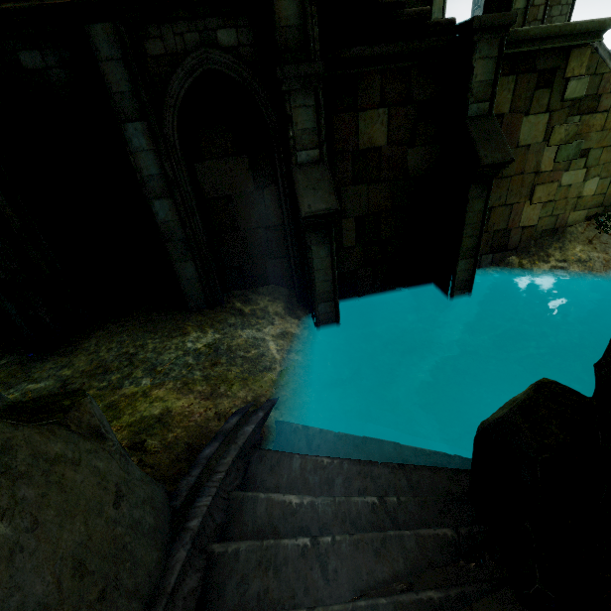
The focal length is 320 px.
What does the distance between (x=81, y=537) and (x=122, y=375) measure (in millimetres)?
3956

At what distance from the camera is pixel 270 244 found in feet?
24.4

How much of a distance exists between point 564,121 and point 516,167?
126 centimetres

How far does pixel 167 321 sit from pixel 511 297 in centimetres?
826

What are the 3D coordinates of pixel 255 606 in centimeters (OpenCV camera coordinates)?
(-42, 254, 267)

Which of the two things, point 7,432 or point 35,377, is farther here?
point 35,377

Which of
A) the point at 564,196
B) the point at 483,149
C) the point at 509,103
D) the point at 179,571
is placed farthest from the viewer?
the point at 564,196

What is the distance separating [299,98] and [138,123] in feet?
8.90

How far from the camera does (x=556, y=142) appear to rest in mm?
7206

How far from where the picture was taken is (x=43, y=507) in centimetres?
200

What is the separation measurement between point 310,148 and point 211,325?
4078 mm

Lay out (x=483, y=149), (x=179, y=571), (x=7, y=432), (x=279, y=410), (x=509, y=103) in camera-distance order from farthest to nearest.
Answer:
(x=509, y=103), (x=483, y=149), (x=279, y=410), (x=179, y=571), (x=7, y=432)

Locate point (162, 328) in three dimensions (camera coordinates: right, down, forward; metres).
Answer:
(-3.05, 0.50, 6.76)

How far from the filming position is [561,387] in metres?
2.60

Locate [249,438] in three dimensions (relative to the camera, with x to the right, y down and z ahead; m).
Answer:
(-0.83, 1.96, 4.66)

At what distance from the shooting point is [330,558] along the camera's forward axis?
2.89 metres

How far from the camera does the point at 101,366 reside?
19.4 ft

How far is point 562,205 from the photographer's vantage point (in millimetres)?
8153

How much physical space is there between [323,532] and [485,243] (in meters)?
7.87

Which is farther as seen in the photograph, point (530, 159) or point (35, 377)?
point (530, 159)

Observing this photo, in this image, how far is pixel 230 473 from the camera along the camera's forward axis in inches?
158

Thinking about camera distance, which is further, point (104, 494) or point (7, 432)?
point (104, 494)

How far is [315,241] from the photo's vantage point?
6270 millimetres
